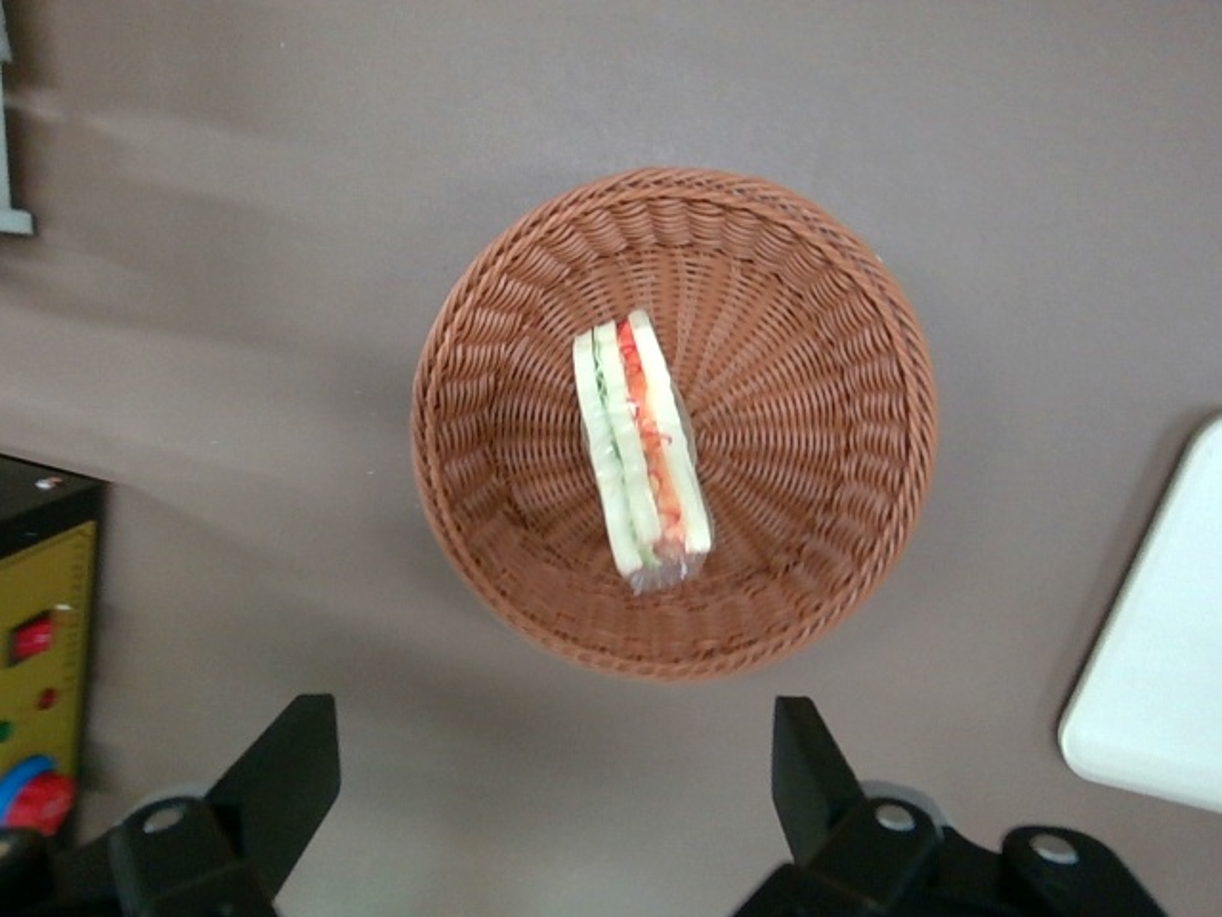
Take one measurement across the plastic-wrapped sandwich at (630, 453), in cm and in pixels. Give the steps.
Actual size ≈ 5.0 cm
Edge pixels: (593, 462), (690, 440)
Size in the image = √((690 - 593)² + (462 - 440)²) = 99 px
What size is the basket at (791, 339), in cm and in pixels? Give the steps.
Actual size ≈ 28.8 cm
Edge pixels: (415, 424), (934, 424)
Size in the image = 934 - 415 = 519 px
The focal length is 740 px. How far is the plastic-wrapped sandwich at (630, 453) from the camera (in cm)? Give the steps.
Depth = focal length · actual size / size in the image = 740 · 5.0 / 99 = 37.4 cm
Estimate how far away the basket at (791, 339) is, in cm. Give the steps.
Depth = focal length · actual size / size in the image = 740 · 28.8 / 519 = 41.1 cm
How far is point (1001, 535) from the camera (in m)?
0.480
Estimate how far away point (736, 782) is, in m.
0.532
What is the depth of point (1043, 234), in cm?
43.3
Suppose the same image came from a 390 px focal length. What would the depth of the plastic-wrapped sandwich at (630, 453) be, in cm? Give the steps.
Depth = focal length · actual size / size in the image = 390 · 5.0 / 99 = 19.7 cm
